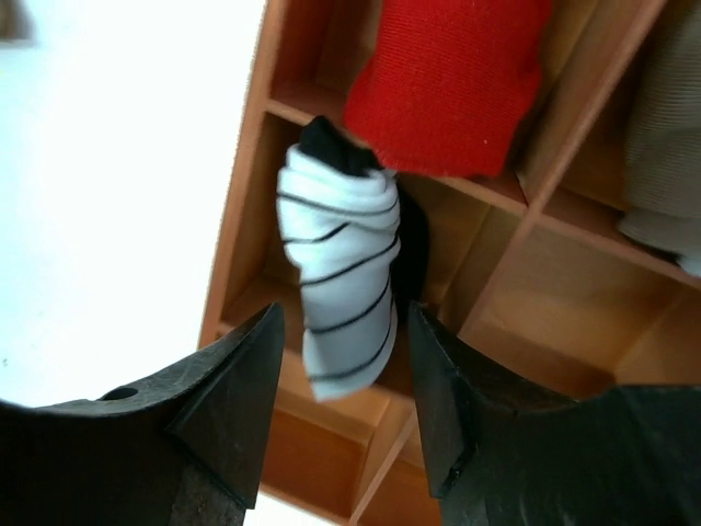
> Which direction and how far sideways to align the fingertips with the rigid wooden tray at (x=246, y=186)?
1.2 inches left.
> In a straight line, how far is the rolled striped sock at (x=342, y=275) from the fingertips?
Approx. 0.7 inches.
> What's the distance to the red sock at (x=449, y=77) from the camera position?
Approx. 4.0 inches.
> How far ahead of the fingertips, in the direction they point, is the rigid wooden tray at (x=246, y=186)?
Approx. 0.9 inches.
> do i go right to grab the red sock at (x=449, y=77)? (Y/N)
Y.
